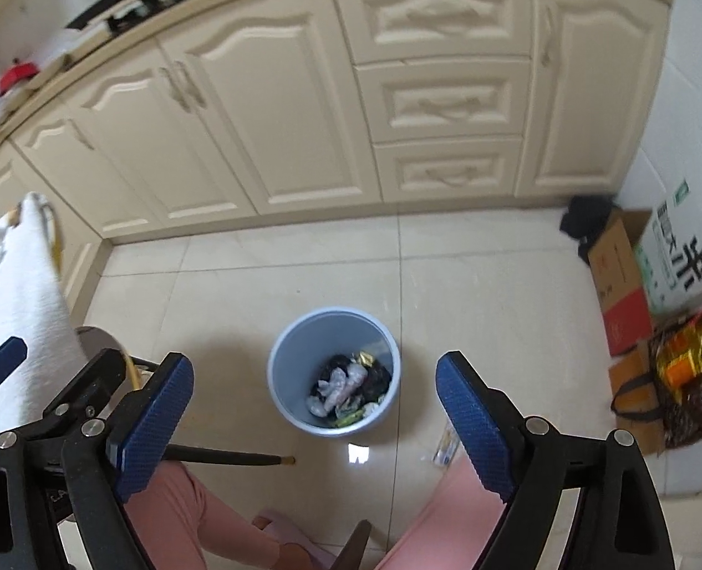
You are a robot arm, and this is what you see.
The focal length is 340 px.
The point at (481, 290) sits 34 inches from the camera.
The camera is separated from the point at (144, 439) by 3 inches.
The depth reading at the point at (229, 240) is 44 inches.
